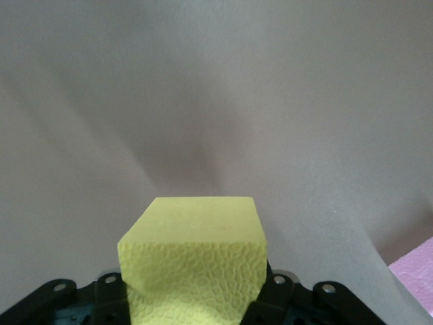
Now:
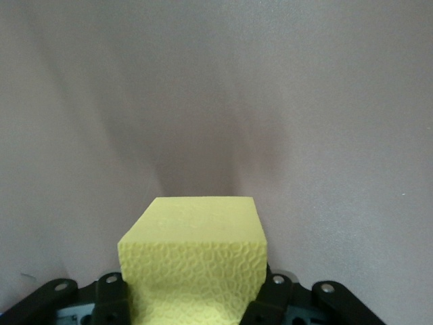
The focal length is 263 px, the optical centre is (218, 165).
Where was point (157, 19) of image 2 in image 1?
[116, 119]
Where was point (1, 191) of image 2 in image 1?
[15, 275]
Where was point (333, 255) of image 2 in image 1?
[296, 269]
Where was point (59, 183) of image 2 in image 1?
[64, 258]
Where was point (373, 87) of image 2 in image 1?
[291, 140]
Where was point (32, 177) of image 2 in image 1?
[40, 258]
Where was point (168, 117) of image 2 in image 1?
[142, 190]
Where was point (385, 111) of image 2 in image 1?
[304, 155]
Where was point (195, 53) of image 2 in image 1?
[151, 138]
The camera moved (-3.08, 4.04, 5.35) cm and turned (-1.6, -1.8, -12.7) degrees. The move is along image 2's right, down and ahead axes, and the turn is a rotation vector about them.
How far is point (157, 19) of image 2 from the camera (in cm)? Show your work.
Same point in image 1: (116, 119)
Lens distortion: small
Without the rotation = (116, 119) rotated by (1.6, 1.8, 12.7) degrees = (138, 92)
Shift in y = 92 - 19 = 73 px
Pixels from centre = 92 - 165 = -73 px
Depth = (focal length * move down - pixels from centre * move ahead) / shift = (263 * 4.04 - (-73) * 5.35) / 73 = (1062.52 - (-390.55)) / 73 = 1453.07 / 73 = 19.9 cm
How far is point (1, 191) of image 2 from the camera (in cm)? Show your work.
Same point in image 1: (15, 275)
Lens distortion: small
Without the rotation = (15, 275) rotated by (1.6, 1.8, 12.7) degrees = (12, 219)
Shift in y = 219 - 191 = 28 px
Pixels from centre = 219 - 165 = 54 px
Depth = (focal length * move down - pixels from centre * move ahead) / shift = (263 * 4.04 - 54 * 5.35) / 28 = (1062.52 - 288.9) / 28 = 773.62 / 28 = 27.6 cm
